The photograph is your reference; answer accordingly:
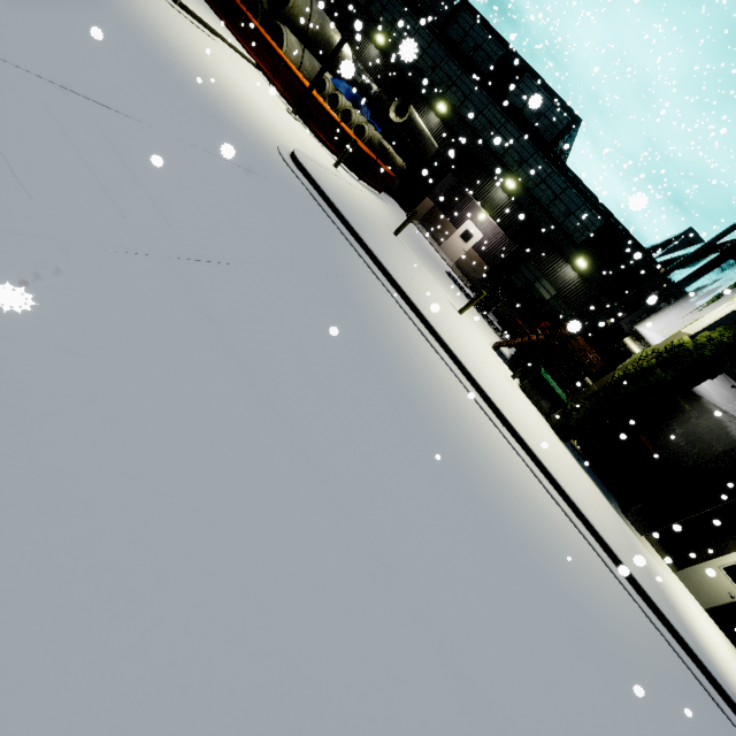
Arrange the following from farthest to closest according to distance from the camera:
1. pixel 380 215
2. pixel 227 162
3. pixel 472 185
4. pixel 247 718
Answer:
pixel 472 185, pixel 380 215, pixel 227 162, pixel 247 718

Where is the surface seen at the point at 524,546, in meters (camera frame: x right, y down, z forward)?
(2.66, 3.03, 6.24)

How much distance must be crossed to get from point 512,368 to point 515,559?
33.8 ft

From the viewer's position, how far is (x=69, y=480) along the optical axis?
2250mm

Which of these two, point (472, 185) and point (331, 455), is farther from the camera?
point (472, 185)

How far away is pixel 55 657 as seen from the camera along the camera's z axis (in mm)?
1775

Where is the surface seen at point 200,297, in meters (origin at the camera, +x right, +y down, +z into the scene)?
(-1.90, -0.80, 4.19)

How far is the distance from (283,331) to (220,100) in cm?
853

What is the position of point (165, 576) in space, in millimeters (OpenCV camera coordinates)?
(-1266, 1302, 2295)

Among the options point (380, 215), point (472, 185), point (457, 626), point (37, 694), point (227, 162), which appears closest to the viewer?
point (37, 694)

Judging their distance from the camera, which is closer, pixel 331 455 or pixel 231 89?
pixel 331 455

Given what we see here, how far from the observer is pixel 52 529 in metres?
2.05

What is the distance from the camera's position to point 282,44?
1892cm

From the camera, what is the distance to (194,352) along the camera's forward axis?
11.8 ft

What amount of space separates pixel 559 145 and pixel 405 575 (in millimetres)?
27123

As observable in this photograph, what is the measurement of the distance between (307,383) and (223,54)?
51.4ft

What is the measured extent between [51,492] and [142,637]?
980 millimetres

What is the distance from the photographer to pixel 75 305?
3.00 metres

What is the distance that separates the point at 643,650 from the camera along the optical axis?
7191 mm

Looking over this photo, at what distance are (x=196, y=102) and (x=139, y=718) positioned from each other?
10.3 metres

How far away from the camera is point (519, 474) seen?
8.35 m

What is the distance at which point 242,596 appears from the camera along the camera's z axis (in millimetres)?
2549

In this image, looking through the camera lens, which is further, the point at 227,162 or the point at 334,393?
the point at 227,162
